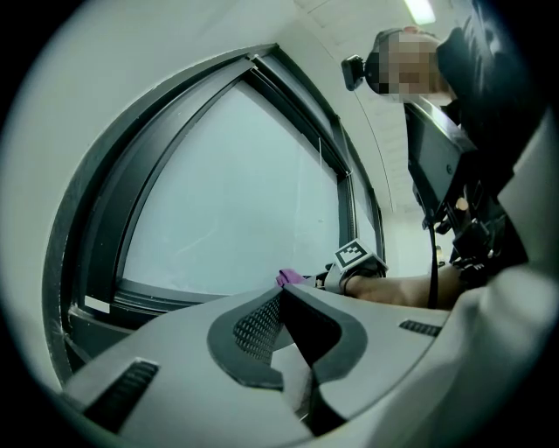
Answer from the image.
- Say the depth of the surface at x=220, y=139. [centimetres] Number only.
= 29.4
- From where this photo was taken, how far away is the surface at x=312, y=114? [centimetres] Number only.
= 50.9
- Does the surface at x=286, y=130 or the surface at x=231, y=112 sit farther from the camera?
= surface at x=286, y=130
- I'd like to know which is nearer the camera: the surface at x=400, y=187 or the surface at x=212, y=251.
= surface at x=212, y=251
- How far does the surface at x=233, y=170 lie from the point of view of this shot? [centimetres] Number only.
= 31.3
